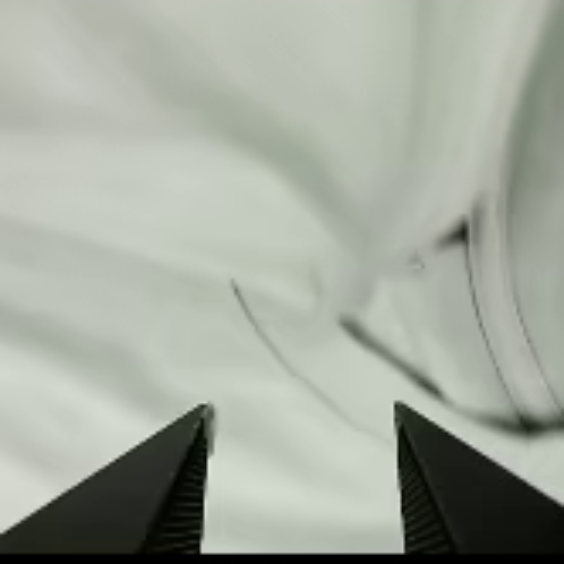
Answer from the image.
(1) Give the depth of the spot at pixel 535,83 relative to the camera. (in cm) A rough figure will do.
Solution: The range from the camera to the spot at pixel 535,83 is 21 cm.
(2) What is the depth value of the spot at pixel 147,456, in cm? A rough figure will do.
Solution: From the viewpoint of this photo, the spot at pixel 147,456 is 13 cm away.
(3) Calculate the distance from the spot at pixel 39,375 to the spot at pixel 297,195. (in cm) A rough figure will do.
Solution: distance from the spot at pixel 39,375 to the spot at pixel 297,195 is roughly 11 cm
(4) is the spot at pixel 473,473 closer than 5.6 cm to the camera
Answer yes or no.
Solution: no
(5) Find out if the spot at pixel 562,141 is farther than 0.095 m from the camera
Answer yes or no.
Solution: yes
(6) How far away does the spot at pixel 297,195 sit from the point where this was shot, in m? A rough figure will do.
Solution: The spot at pixel 297,195 sits 0.23 m from the camera.
